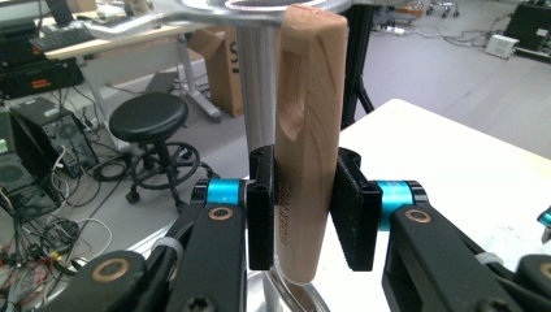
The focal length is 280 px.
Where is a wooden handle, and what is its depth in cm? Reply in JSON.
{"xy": [311, 83], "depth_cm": 7.6}
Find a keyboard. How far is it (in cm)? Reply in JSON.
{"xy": [64, 38], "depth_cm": 119.9}
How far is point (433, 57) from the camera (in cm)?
262.2
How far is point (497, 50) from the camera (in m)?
2.60
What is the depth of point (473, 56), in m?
2.64
